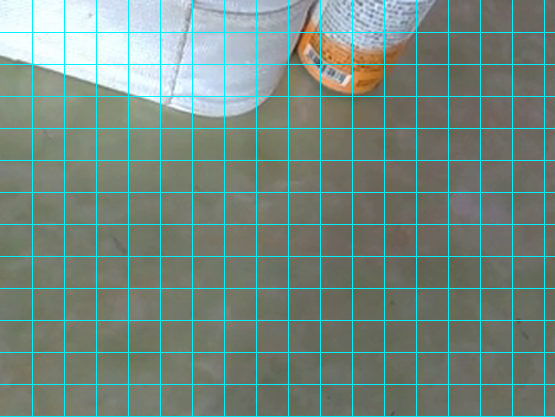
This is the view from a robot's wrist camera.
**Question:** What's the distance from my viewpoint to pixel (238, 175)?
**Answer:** about 0.327 m

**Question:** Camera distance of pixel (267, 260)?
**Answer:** about 0.314 m

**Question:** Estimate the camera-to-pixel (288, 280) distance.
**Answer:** about 0.314 m

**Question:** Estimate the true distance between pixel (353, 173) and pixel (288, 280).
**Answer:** about 0.066 m

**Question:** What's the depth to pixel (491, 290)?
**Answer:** about 0.338 m

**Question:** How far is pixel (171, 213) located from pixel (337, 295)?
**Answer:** about 0.083 m

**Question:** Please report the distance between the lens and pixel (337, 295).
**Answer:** about 0.317 m

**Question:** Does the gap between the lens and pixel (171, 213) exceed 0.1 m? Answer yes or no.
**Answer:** yes

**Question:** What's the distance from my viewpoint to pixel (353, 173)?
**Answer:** about 0.344 m

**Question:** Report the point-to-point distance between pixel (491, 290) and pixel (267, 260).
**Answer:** about 0.110 m

